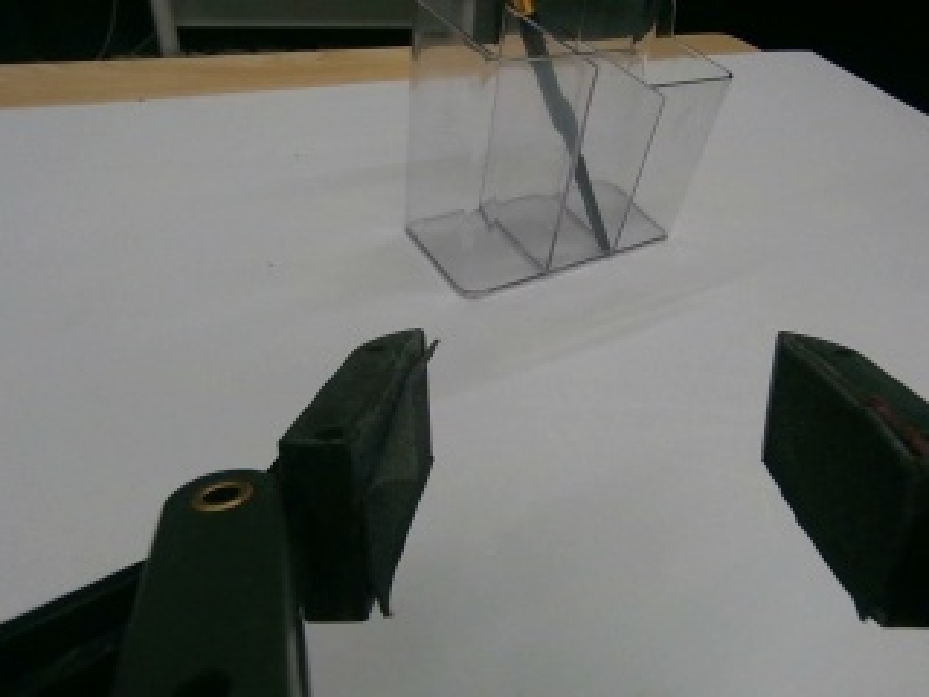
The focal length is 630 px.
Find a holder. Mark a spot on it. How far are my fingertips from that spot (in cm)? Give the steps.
Where the fingertips would meet: at (591, 391), depth ≈ 11.4 cm
Holder: at (564, 97), depth ≈ 22.1 cm
Forward = object depth − fingertip depth = 22.1 − 11.4 = 10.7 cm
Right of the fingertips ≈ 0.0 cm
Down from the fingertips ≈ -9.6 cm
Total distance = √(forward² + right² + down²) = √(10.7² + 0.0² + (-9.6)²) = 14.4 cm
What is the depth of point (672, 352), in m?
0.266
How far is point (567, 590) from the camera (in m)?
0.181
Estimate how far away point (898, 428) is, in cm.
7.2
